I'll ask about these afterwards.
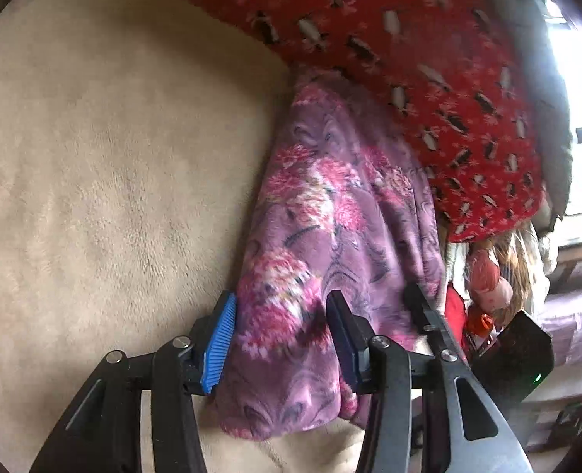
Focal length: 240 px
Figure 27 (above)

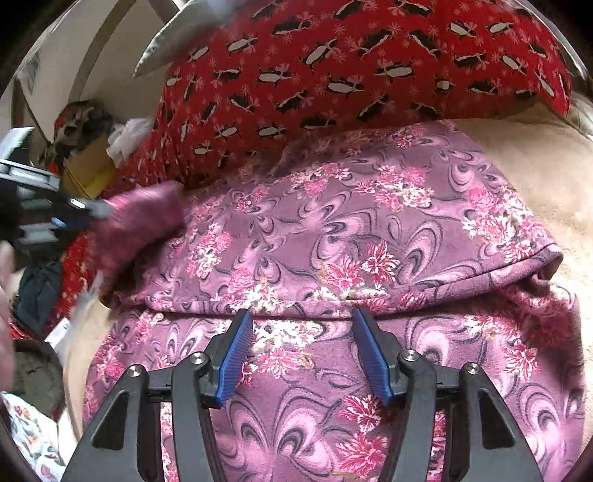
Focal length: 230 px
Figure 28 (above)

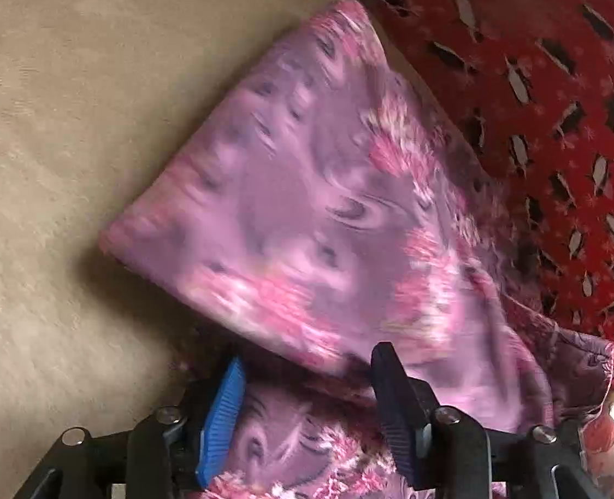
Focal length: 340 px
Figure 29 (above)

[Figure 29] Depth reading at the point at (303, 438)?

approximately 12.9 centimetres

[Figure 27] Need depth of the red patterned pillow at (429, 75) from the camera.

approximately 20.3 centimetres

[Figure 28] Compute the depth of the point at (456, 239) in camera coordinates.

approximately 10.1 centimetres

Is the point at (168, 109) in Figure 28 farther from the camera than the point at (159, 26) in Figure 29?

yes

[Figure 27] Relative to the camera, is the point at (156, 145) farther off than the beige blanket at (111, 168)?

yes

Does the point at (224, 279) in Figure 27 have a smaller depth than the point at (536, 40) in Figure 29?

yes

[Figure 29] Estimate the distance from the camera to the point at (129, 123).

approximately 11.6 centimetres

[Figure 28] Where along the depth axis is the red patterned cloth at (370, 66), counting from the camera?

approximately 22.4 centimetres

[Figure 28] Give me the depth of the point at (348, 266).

approximately 12.5 centimetres

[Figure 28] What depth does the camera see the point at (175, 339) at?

approximately 14.7 centimetres

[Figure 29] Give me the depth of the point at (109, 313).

approximately 10.5 centimetres

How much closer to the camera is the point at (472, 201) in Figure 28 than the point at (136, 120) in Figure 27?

2.1 centimetres

